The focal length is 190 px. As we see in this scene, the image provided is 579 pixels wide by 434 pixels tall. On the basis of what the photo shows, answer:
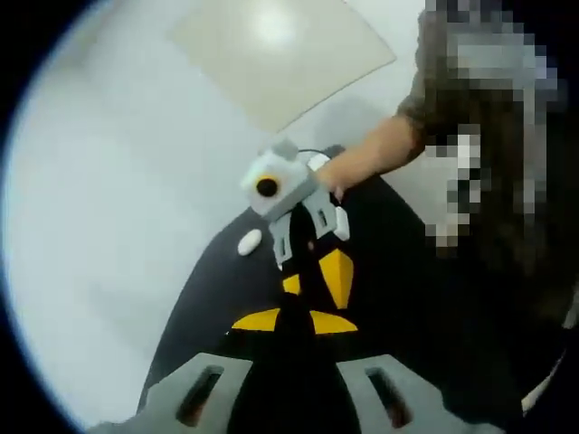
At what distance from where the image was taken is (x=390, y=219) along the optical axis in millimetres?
195

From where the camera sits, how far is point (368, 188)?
27.0 cm

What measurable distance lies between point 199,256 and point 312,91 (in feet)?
2.626

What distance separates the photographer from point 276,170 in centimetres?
19.2

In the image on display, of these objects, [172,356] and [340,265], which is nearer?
[340,265]

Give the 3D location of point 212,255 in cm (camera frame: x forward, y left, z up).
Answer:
(61.2, 29.1, -11.2)

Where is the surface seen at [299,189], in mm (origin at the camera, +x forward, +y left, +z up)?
(206, -4, 37)

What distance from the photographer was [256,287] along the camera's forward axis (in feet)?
0.899

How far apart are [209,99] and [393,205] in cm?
70.2

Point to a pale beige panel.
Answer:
(280, 50)

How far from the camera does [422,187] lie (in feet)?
2.201

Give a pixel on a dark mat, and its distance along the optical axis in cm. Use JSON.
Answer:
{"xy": [209, 299], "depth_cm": 35.9}

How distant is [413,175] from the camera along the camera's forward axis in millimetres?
650

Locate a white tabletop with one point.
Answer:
[109,181]

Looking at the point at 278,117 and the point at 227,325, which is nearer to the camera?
the point at 227,325

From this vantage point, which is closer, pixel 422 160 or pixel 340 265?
pixel 340 265

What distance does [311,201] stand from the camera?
0.685ft

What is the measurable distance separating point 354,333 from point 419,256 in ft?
0.334

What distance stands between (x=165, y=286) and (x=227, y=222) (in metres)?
0.406

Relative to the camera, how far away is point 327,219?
0.180m
